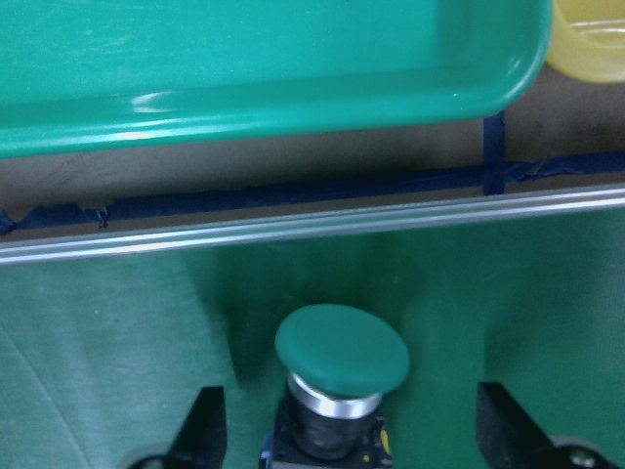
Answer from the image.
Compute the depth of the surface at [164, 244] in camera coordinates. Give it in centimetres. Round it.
14 cm
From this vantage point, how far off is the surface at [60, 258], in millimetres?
143 mm
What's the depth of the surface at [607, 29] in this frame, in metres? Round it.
0.19 m
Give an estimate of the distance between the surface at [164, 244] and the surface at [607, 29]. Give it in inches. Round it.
8 in
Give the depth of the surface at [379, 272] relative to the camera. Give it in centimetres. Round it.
15 cm
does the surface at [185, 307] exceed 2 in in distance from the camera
yes
